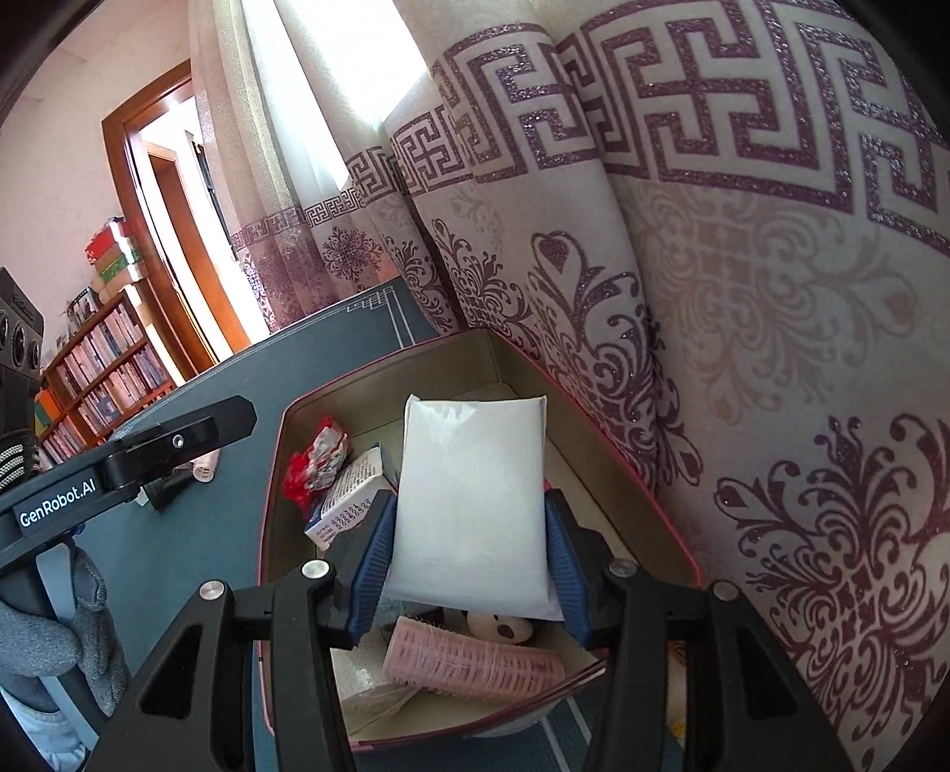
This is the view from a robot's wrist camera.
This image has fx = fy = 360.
Q: Determine the physical width of the white pouch at (x=469, y=545). Roughly is fine.
A: 5cm.
Q: I need the actual distance from the white pouch at (x=469, y=545) to the pink hair roller at (x=427, y=658), not the on-screen one. Roughly is fine.
A: 5cm.
